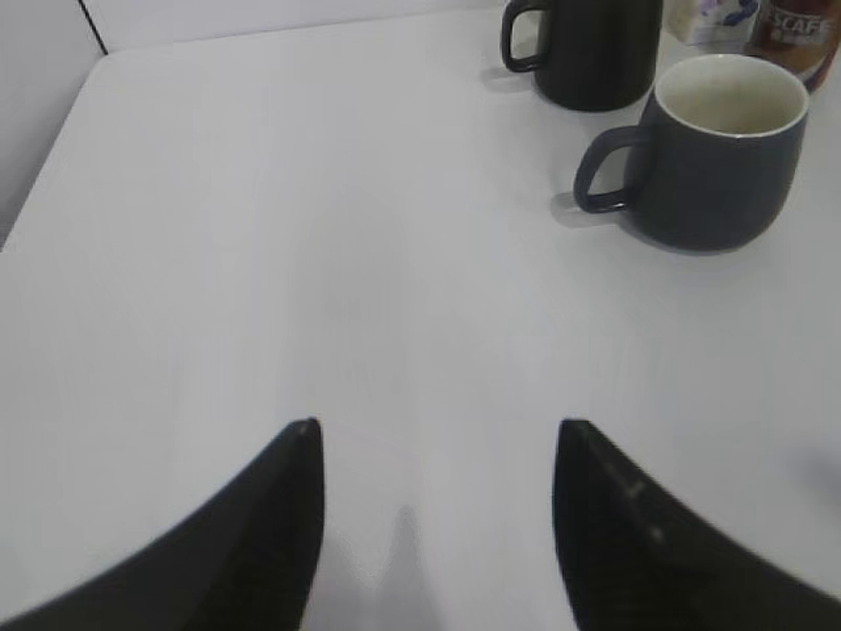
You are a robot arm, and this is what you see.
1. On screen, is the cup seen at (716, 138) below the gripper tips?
no
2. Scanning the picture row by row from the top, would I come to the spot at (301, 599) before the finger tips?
no
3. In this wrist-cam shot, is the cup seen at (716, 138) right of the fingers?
yes
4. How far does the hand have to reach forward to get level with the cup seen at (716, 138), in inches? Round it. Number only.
9
